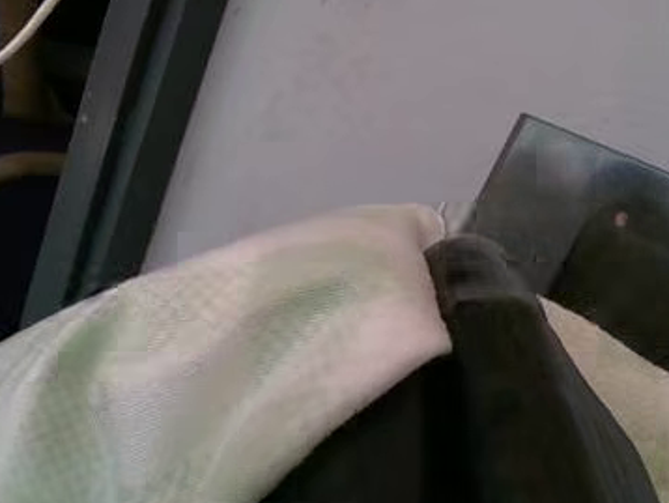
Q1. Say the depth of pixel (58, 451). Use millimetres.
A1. 69

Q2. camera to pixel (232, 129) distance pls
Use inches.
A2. 27

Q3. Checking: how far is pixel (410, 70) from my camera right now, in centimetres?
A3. 61

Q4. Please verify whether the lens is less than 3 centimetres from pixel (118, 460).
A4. No.

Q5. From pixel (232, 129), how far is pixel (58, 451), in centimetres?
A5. 65

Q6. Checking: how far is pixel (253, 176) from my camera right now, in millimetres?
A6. 685

